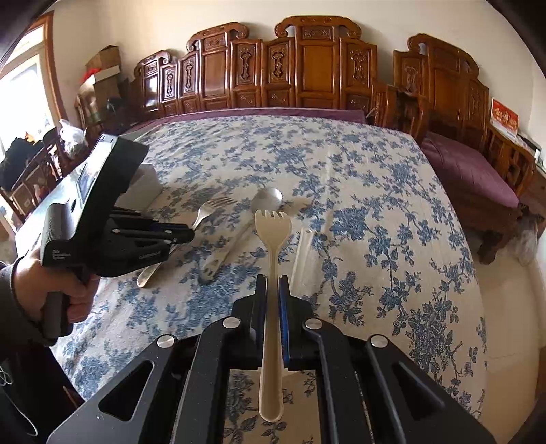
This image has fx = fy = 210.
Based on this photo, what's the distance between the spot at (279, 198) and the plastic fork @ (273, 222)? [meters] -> Approximately 0.125 meters.
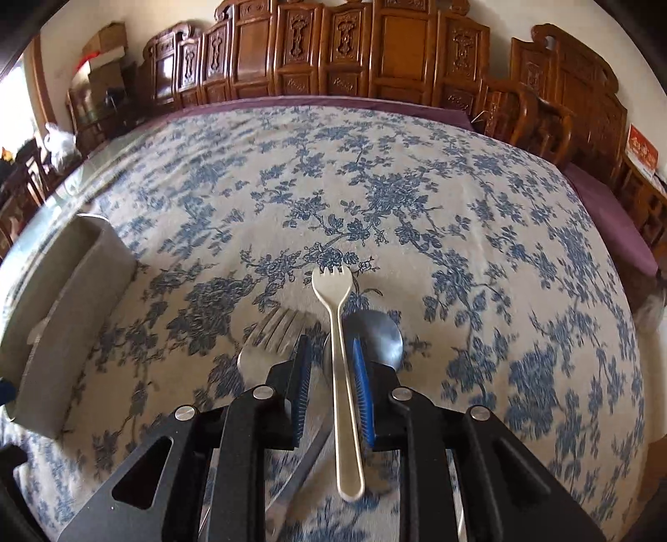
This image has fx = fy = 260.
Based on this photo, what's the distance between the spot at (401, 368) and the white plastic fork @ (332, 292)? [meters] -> Approximately 0.060 meters.
